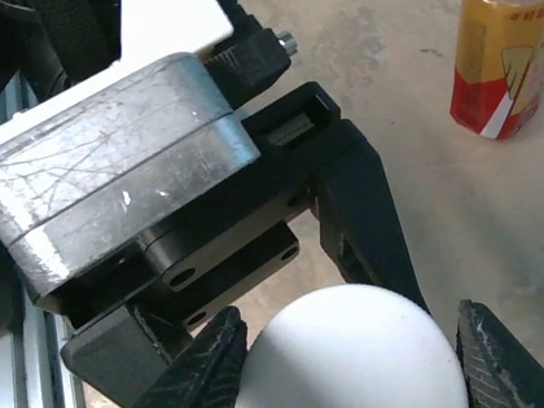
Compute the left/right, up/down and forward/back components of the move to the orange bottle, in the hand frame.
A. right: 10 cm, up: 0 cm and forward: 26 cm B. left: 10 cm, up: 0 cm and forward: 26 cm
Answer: A
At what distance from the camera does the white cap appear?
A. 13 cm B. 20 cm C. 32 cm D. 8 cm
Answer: D
